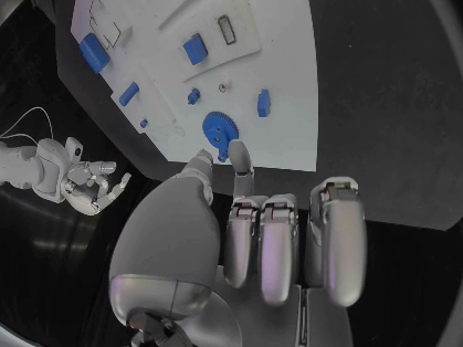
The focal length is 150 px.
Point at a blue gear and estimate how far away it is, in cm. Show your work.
Location: (218, 126)
Edge pixels: (210, 141), (236, 126)
Size in pixels = sqrt((236 - 210)^2 + (141 - 126)^2) = 30 px
Actual size ≈ 4.7 cm
Depth = focal length * actual size / size in pixels = 150 * 4.7 / 30 = 23.5 cm
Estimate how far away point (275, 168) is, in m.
0.265
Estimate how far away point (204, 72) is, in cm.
17.3
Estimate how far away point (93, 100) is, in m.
0.345
